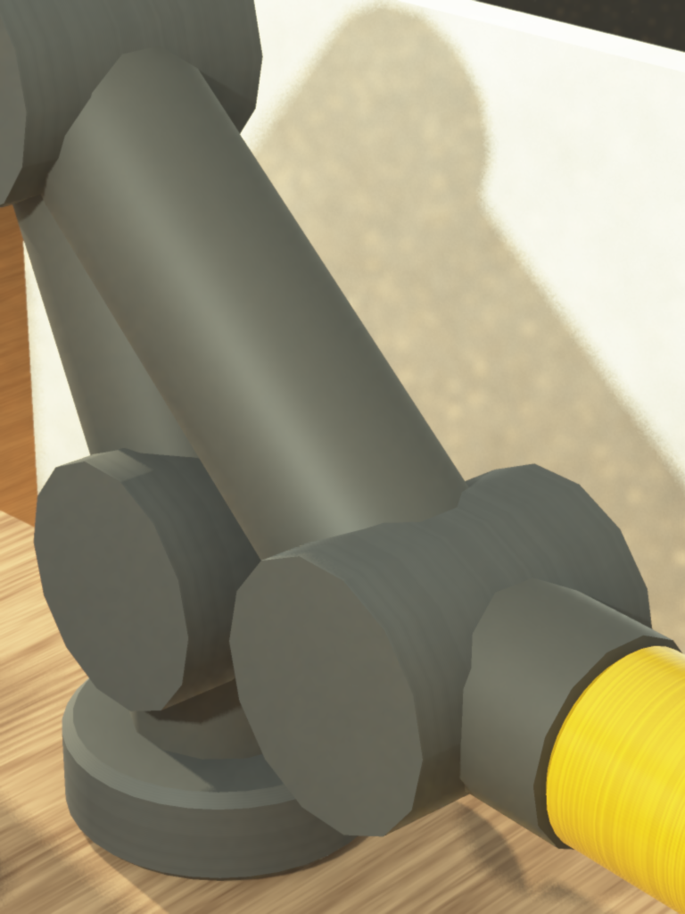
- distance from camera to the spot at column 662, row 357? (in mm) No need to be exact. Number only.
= 934
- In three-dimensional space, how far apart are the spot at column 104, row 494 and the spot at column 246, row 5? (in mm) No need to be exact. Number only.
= 165
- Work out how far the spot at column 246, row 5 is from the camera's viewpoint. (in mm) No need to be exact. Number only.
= 792
